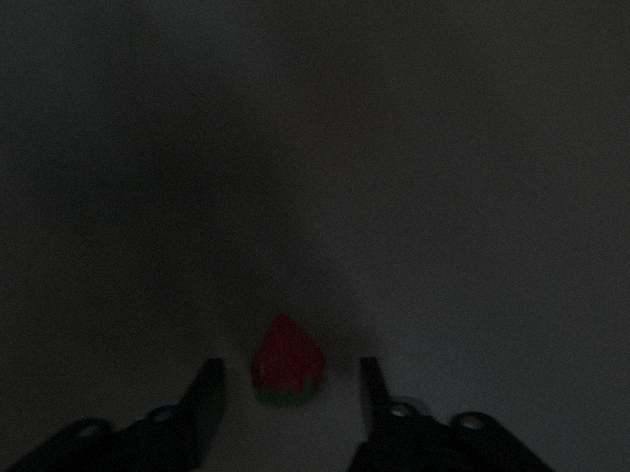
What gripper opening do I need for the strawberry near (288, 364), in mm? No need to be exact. 30 millimeters
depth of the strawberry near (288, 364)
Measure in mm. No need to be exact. 146 millimeters
